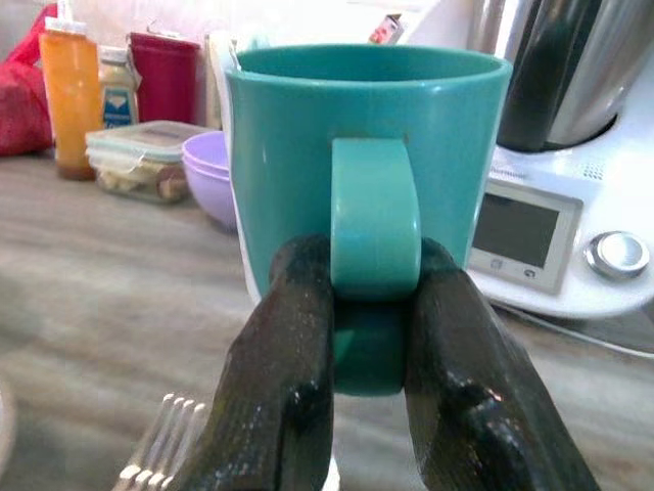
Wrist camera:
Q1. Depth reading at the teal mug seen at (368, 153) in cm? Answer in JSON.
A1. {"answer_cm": 8.2}

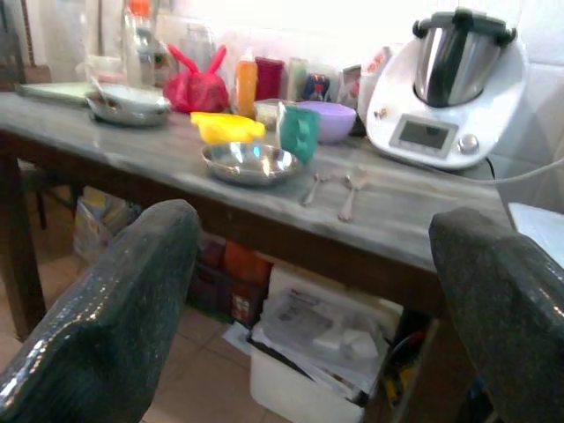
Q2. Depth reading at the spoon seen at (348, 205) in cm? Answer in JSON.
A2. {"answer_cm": 50.7}

